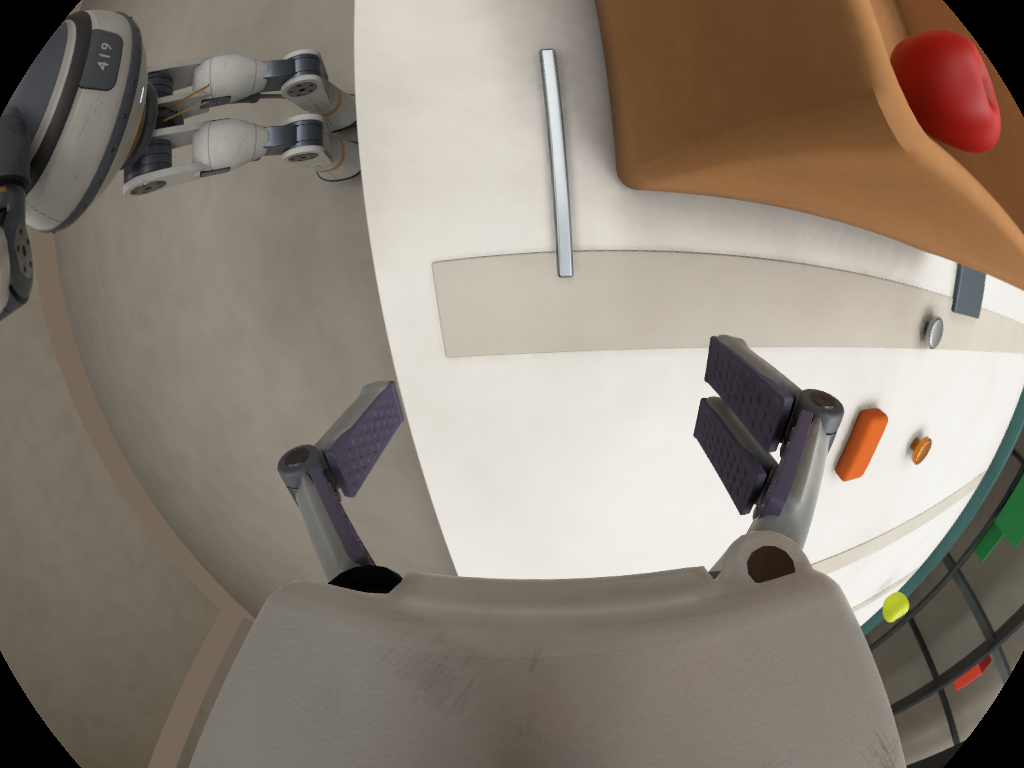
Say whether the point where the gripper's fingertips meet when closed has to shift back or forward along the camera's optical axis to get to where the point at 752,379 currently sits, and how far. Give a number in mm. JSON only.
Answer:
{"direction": "back", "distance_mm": 43}

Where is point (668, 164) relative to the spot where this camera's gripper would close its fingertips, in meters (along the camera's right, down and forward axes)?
(0.055, -0.102, -0.006)

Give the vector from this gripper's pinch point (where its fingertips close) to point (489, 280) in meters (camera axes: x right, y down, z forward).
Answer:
(-0.031, -0.081, 0.122)

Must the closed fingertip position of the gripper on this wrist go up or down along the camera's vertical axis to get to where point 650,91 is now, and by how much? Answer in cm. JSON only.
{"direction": "up", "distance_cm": 13.9}

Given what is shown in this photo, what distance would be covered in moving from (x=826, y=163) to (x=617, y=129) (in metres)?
0.174

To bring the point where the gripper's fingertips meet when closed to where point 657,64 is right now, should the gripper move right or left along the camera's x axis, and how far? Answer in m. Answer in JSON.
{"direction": "right", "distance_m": 0.048}

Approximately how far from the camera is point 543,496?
1.152ft

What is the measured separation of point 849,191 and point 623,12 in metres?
0.150

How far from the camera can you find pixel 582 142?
0.201m

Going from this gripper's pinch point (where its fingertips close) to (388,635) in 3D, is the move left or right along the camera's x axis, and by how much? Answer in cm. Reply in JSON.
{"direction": "left", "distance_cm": 2.8}

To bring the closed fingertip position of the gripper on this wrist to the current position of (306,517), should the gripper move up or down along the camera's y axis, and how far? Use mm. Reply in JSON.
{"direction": "down", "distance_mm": 30}

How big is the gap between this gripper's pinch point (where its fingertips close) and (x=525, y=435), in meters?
0.192

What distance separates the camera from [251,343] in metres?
1.170

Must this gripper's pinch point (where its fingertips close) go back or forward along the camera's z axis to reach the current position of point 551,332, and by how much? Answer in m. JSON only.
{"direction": "forward", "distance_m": 0.137}

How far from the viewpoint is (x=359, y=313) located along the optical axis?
1.090m

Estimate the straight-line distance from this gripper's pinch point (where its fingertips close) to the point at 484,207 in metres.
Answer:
0.168

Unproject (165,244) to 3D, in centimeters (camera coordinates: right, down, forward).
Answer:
(-164.0, -66.0, 96.1)

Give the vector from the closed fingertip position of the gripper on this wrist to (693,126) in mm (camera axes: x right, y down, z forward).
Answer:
(49, -94, -43)

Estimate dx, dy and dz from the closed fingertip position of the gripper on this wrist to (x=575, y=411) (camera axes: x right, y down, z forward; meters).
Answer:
(0.041, 0.020, 0.171)

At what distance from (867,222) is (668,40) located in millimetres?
191
